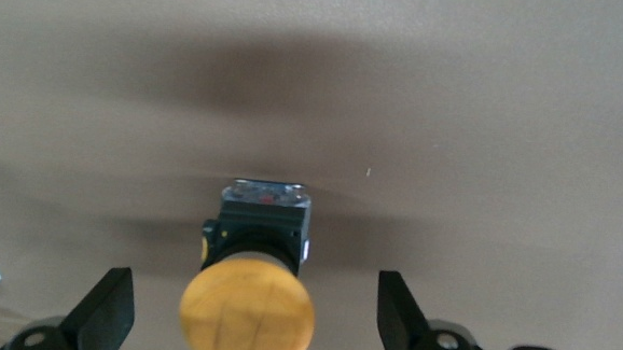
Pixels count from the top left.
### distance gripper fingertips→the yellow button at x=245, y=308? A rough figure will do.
5 cm.

